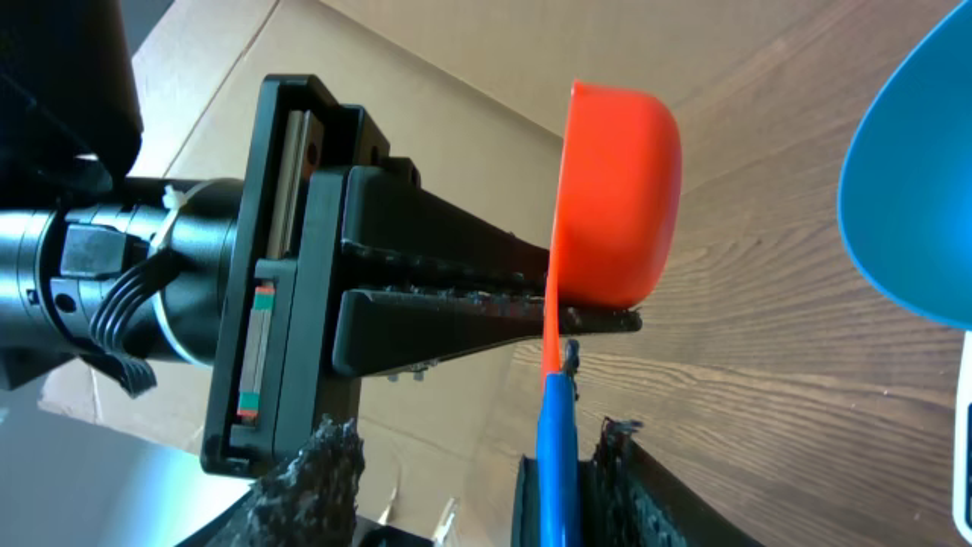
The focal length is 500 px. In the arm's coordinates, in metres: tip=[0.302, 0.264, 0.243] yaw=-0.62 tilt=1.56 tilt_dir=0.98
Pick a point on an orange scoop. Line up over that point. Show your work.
Orange scoop: at (618, 189)
Spot straight below the gripper: below the image
Offset right in the image ≈ 0.050 m
Offset up in the image ≈ 0.036 m
Image right, in the arm's axes = (cos(yaw), sin(yaw)) = (cos(-0.62), sin(-0.62)) = (0.814, -0.581)
Image up, in the arm's axes = (-sin(yaw), cos(yaw)) = (0.581, 0.814)
Move = offset right * image right + offset up * image up = 0.050 * (0.814, -0.581) + 0.036 * (0.581, 0.814) = (0.062, 0.000) m
Goal = tip + move = (0.302, 0.264) + (0.062, 0.000) = (0.364, 0.264) m
Length of the move = sqrt(0.062^2 + 0.000^2) = 0.062 m
Lined up before moving (within 0.02 m)? 0.062 >= 0.02, so no
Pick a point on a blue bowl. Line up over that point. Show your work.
Blue bowl: at (905, 177)
Spot straight below the gripper: below the image
Offset right in the image ≈ 0.102 m
Offset up in the image ≈ 0.162 m
Image right, in the arm's axes = (cos(yaw), sin(yaw)) = (cos(-0.62), sin(-0.62)) = (0.814, -0.581)
Image up, in the arm's axes = (-sin(yaw), cos(yaw)) = (0.581, 0.814)
Move = offset right * image right + offset up * image up = 0.102 * (0.814, -0.581) + 0.162 * (0.581, 0.814) = (0.177, 0.073) m
Goal = tip + move = (0.302, 0.264) + (0.177, 0.073) = (0.479, 0.337) m
Length of the move = sqrt(0.177^2 + 0.073^2) = 0.191 m
Lined up before moving (within 0.02 m)? 0.191 >= 0.02, so no
